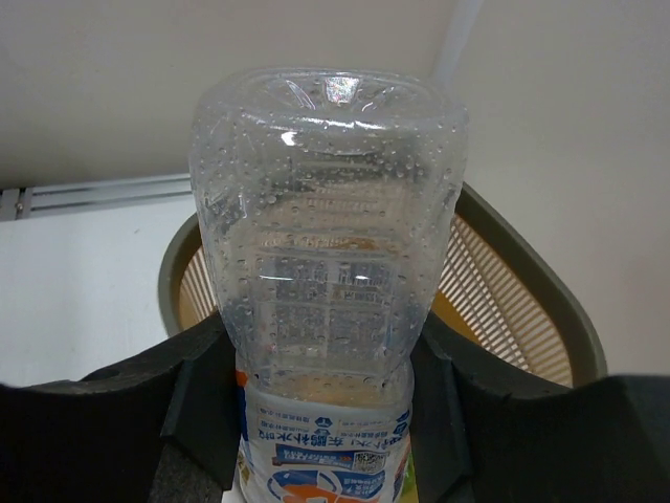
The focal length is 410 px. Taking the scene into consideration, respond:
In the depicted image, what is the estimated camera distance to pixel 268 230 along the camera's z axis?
0.324 feet

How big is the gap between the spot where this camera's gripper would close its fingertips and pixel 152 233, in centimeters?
53.4

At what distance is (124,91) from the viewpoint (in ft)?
1.851

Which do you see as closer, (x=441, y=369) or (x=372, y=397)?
(x=441, y=369)

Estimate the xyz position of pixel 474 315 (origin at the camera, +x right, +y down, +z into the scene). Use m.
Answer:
(0.113, 0.058, 0.356)

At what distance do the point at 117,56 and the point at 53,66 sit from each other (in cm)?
7.7

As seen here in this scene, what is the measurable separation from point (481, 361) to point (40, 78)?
64.9 cm

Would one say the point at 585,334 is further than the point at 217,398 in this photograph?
Yes

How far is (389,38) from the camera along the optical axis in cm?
61.8

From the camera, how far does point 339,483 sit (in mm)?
108

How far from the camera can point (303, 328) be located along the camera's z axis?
10.1 centimetres

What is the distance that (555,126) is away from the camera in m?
0.490

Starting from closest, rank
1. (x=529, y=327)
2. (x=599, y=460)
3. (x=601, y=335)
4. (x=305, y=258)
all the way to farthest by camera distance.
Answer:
(x=599, y=460), (x=305, y=258), (x=529, y=327), (x=601, y=335)

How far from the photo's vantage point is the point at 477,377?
73mm

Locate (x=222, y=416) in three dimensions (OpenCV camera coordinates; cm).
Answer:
(-3.1, 4.3, 10.5)

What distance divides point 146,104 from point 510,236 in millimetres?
539

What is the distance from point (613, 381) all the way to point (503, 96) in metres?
0.613

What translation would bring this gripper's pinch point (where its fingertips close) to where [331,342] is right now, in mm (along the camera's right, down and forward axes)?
(3, 4, -48)

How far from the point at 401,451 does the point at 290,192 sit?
77 mm

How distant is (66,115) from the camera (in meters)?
0.569

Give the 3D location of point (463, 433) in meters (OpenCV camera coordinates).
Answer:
(0.020, 0.031, 0.069)

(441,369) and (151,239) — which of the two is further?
(151,239)

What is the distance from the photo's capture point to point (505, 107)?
0.568 metres

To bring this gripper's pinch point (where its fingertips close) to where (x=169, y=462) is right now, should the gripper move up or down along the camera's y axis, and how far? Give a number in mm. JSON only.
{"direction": "down", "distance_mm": 20}

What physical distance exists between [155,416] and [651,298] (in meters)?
0.479

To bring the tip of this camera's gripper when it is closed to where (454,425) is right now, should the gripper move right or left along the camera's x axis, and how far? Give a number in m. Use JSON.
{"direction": "right", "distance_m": 0.025}

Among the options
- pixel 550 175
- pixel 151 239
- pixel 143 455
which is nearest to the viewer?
pixel 143 455
